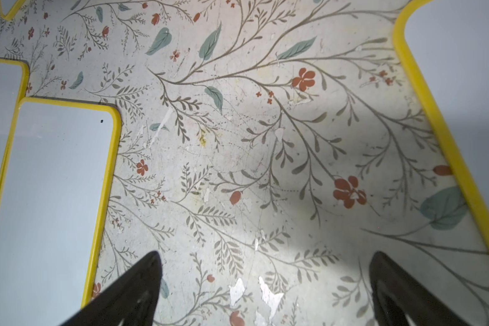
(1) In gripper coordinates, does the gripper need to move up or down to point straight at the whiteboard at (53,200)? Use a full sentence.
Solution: In the end effector's frame, pointing straight at the whiteboard at (53,200) requires the gripper to move down.
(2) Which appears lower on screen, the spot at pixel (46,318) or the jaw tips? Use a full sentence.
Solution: The spot at pixel (46,318) is lower in the camera image.
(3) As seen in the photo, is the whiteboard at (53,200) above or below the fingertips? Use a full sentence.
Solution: The whiteboard at (53,200) appears above the fingertips in the photo.
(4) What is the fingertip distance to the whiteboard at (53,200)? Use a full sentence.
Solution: The whiteboard at (53,200) sits 28.9 centimeters from the gripper's fingertips.
